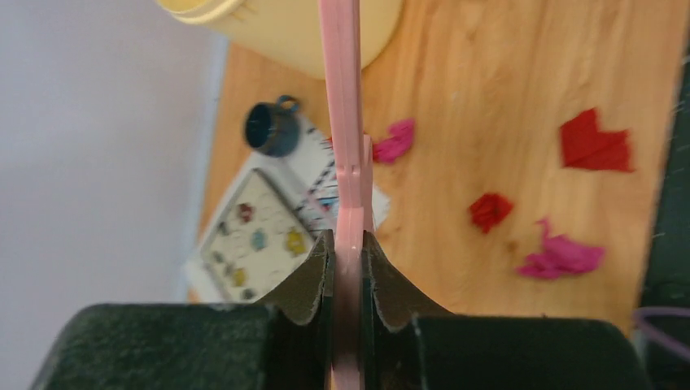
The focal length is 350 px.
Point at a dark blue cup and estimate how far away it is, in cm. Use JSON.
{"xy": [272, 123], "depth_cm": 57.5}
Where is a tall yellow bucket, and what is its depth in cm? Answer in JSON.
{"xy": [272, 26], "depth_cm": 37.4}
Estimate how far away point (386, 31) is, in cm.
47.4
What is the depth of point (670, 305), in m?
0.310
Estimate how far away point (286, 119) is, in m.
0.546
